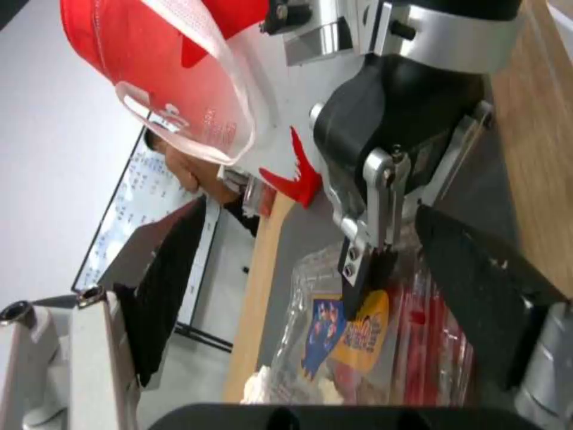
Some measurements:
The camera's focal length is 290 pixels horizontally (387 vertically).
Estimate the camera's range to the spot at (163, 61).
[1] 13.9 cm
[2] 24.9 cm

2

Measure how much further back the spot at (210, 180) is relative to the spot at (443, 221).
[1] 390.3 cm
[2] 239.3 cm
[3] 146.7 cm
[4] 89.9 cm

2

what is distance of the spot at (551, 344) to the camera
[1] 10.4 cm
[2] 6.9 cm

2

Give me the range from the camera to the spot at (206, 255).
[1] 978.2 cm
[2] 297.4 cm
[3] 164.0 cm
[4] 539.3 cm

2

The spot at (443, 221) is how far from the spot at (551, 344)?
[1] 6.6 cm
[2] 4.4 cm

2

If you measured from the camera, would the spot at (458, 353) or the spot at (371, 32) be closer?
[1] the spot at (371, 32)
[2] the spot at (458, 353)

1

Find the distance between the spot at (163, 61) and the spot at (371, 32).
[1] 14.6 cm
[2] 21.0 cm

2

